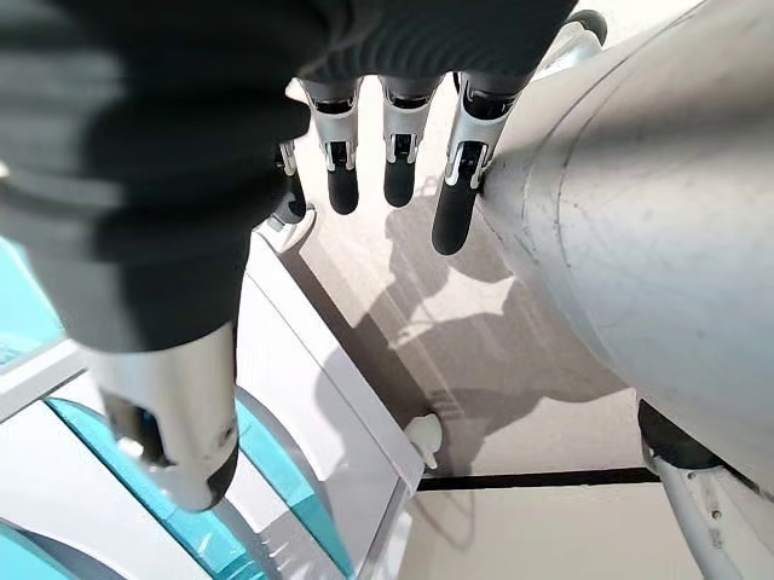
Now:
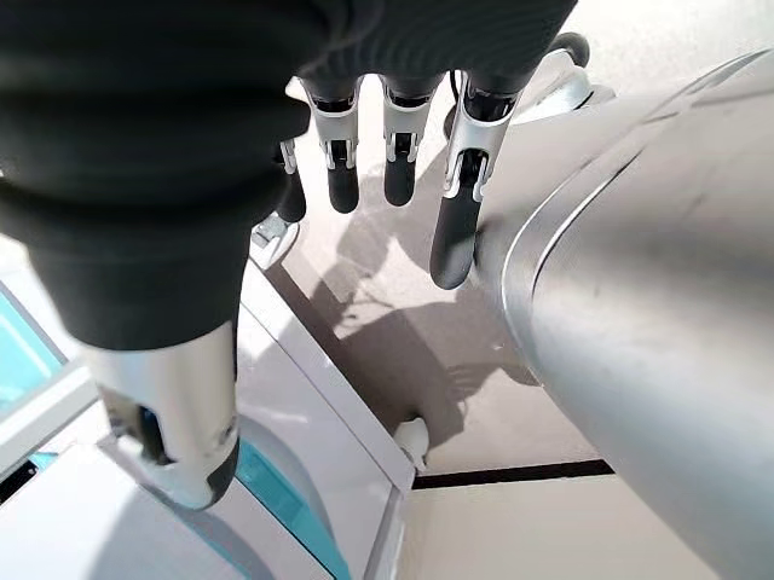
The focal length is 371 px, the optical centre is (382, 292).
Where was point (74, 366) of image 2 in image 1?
hidden
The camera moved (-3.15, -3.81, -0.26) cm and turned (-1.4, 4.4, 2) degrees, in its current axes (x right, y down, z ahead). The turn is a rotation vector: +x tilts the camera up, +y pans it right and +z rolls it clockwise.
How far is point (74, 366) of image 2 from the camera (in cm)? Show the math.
Match in image 1: hidden, so can't triangulate
Estimated depth ~ 40.8 cm
